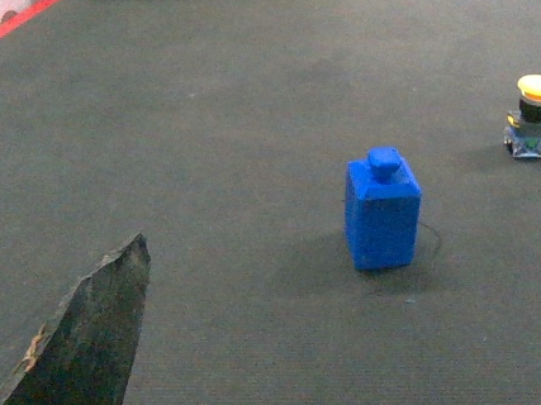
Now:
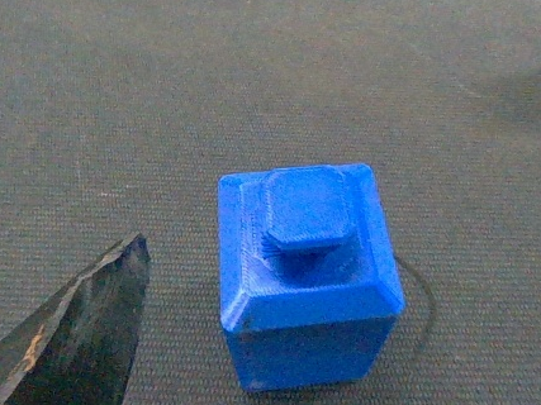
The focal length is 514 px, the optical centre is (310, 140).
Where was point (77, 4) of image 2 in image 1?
[234, 127]
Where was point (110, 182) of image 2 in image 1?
[274, 199]
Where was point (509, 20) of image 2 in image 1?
[472, 126]
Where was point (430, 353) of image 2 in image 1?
[439, 254]
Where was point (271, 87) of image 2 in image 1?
[346, 159]
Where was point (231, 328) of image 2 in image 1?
[362, 197]
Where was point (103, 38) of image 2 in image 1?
[252, 142]
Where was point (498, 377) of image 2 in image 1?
[472, 261]
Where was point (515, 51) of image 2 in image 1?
[475, 139]
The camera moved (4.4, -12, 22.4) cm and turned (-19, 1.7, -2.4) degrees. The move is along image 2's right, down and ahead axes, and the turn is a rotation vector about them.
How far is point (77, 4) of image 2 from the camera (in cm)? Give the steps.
Match in image 1: (234, 127)
Lens distortion: small
Corrected for the turn = (234, 127) rotated by (19, -1.7, 2.4) degrees = (217, -56)
Shift in x = 217 - 77 = 140 px
Pixels from centre = 217 - 310 = -93 px
Depth = (focal length * move right - pixels from centre * move ahead) / shift = (514 * 4.4 - (-93) * 22.4) / 140 = (2261.6 - (-2083.2)) / 140 = 4344.8 / 140 = 31.0 cm
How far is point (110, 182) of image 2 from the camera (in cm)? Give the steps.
Match in image 1: (274, 199)
Lens distortion: small
Corrected for the turn = (274, 199) rotated by (19, -1.7, 2.4) degrees = (259, 25)
Shift in y = 25 - 182 = -157 px
Pixels from centre = 25 - 140 = -115 px
Depth = (focal length * move down - pixels from centre * move ahead) / shift = (514 * (-12) - (-115) * 22.4) / (-157) = (-6168 - (-2576)) / (-157) = -3592 / (-157) = 22.9 cm
